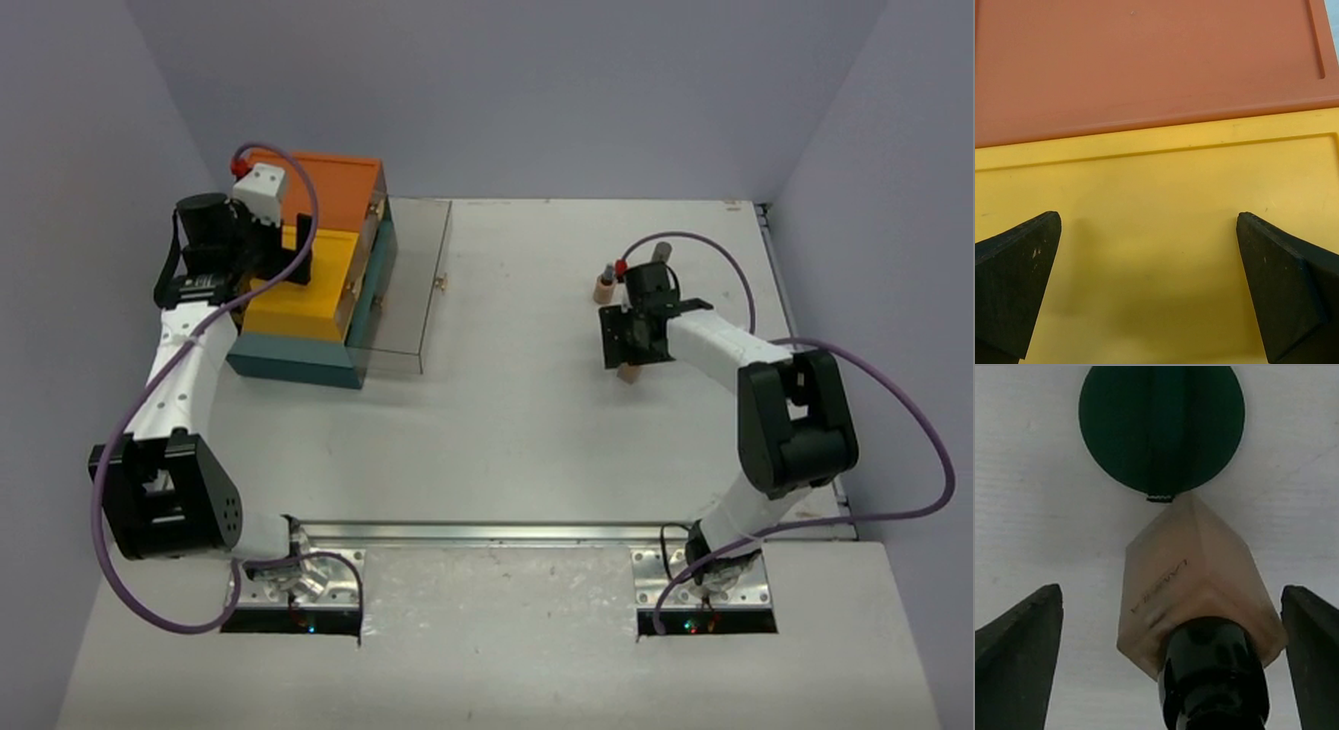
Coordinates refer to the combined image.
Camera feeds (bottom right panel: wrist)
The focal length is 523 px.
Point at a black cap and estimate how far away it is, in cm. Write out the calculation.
Position in the image: (1212, 692)
Edges: (1160, 702), (1266, 687)
Span in pixels = sqrt((1266 - 1160)^2 + (702 - 687)^2) = 107 px
Actual span ≈ 2.2 cm
Depth = focal length * actual span / span in pixels = 523 * 2.2 / 107 = 10.8 cm
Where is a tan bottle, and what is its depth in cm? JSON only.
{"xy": [1183, 573], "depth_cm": 13.2}
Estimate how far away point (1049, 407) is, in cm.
16.8
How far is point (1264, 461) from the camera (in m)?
0.18
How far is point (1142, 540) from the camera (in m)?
0.17
